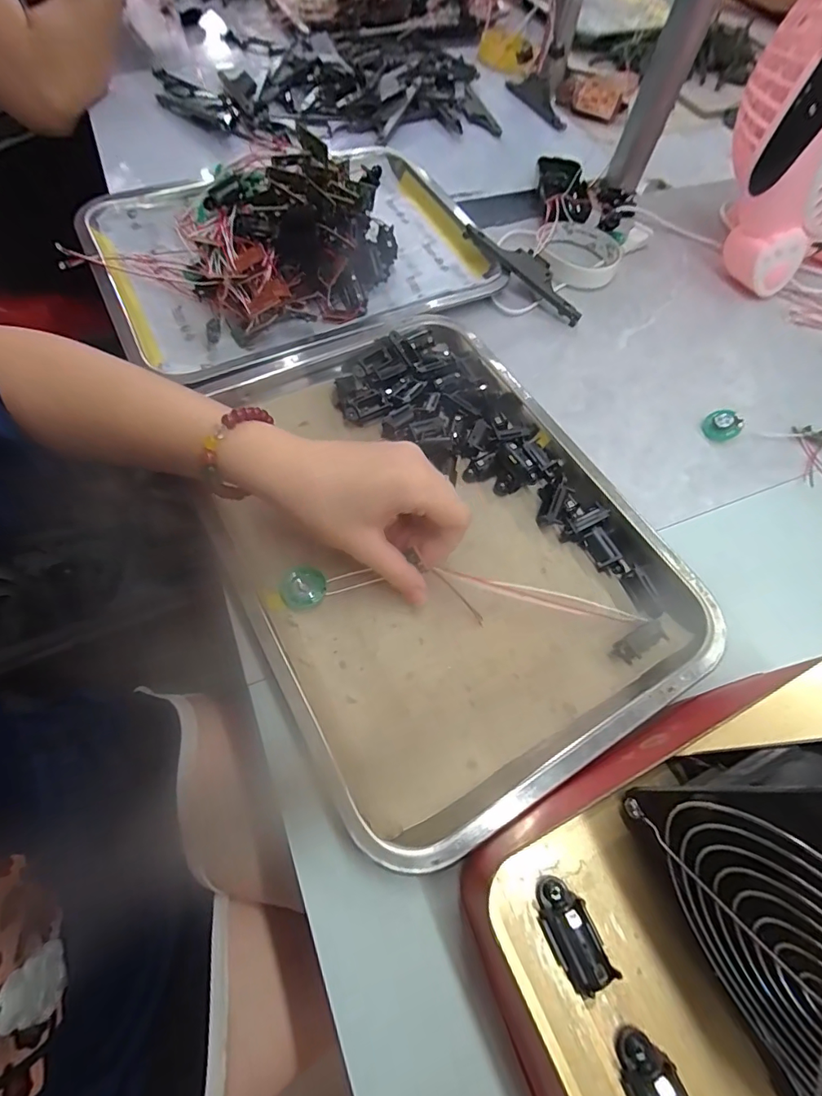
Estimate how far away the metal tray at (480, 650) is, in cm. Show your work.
Endpoints: (226, 378), (541, 800)
Real size ≈ 36.7 cm
Size in the image = sqrt((541 - 226)^2 + (800 - 378)^2) = 527 px
Focal length ≈ 470 px
Distance = focal length * real size / size in the image = 470 * 36.7 / 527 = 32.7 cm
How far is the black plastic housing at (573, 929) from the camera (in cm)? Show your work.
Endpoints: (541, 876), (601, 991)
Real size ≈ 4.9 cm
Size in the image = sqrt((601 - 541)^2 + (991 - 876)^2) = 130 px
Distance = focal length * real size / size in the image = 470 * 4.9 / 130 = 17.7 cm
